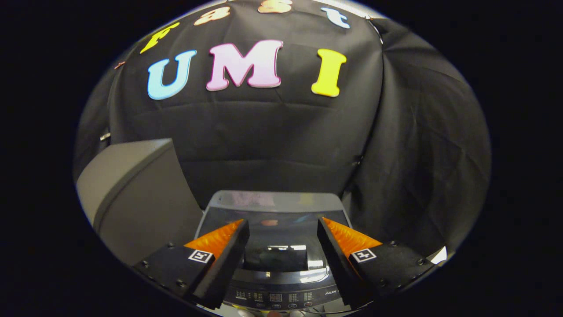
| the small square black-and-white marker at (200, 256)/pixel (356, 191) closer to camera | small square black-and-white marker at (200, 256) |
| pixel (206, 122) distance from lens (cm) | 63.9 |
| front-most of pixel (273, 99), pixel (238, 181) | pixel (273, 99) |
| camera depth of pixel (205, 100) (cm) | 57.4 |
| pixel (353, 143) distance to camera (cm) | 82.5 |
| viewer distance to pixel (195, 157) (cm) | 73.6 |
